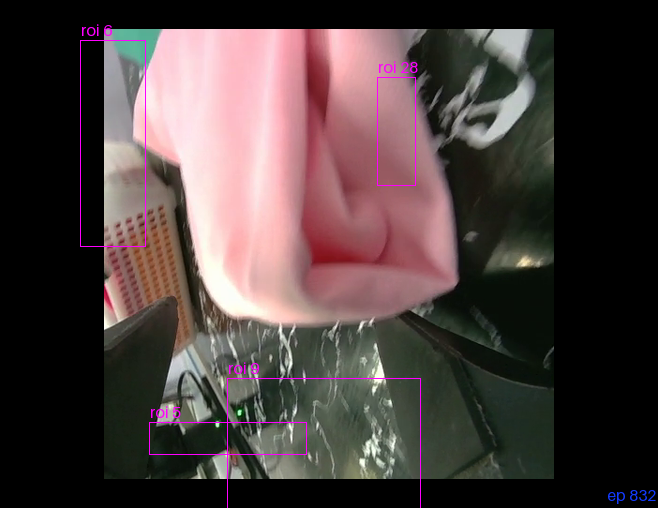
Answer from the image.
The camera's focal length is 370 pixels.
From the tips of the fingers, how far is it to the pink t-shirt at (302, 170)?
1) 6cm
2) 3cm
1
